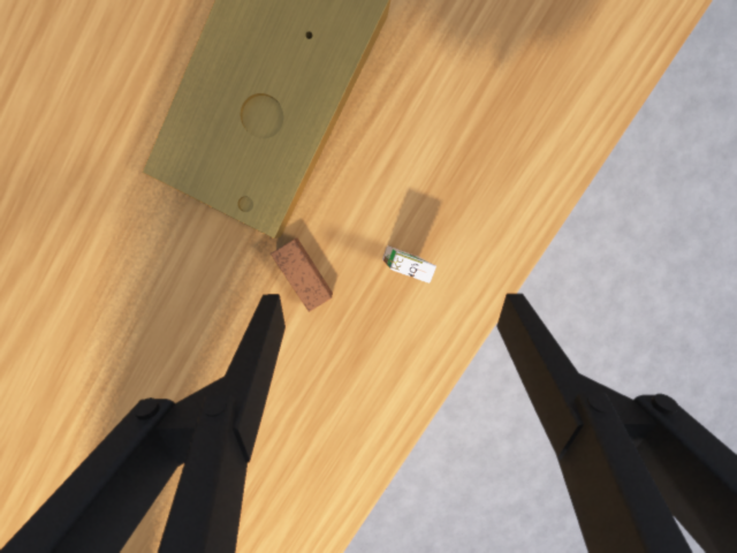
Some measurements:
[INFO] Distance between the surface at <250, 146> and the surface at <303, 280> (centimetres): 10.1
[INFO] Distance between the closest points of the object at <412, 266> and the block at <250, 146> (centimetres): 7.9
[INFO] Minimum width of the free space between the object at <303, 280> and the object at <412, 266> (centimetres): 4.9
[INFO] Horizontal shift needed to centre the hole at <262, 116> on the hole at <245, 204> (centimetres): 6.1
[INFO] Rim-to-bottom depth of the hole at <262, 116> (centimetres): 0.4
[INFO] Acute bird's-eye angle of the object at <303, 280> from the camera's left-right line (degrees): 59
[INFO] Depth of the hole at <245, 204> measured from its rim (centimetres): 0.4
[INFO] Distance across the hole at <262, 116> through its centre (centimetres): 2.9
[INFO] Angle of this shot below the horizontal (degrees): 80
